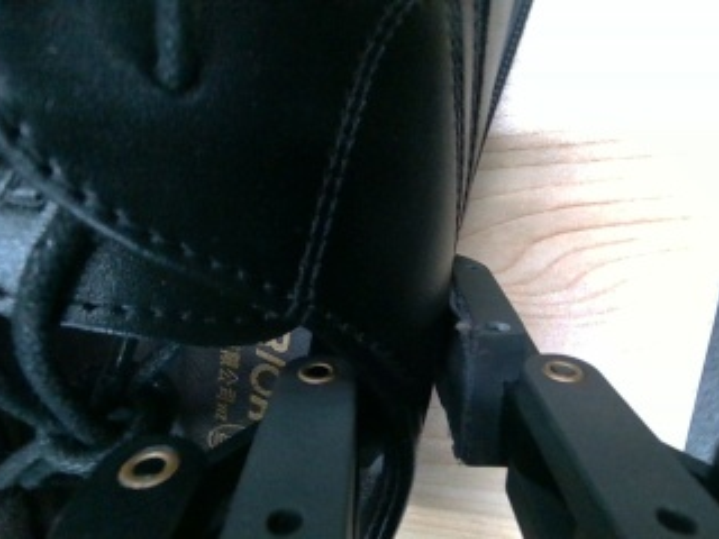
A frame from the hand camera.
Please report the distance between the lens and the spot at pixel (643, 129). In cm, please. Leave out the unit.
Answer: 12.1
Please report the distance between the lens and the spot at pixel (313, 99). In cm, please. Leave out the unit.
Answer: 7.3
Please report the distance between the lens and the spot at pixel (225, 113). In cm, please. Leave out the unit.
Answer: 6.9
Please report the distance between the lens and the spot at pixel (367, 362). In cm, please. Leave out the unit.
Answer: 7.6
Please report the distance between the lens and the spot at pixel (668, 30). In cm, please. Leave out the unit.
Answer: 11.3
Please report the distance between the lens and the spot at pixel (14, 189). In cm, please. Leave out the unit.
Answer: 7.0
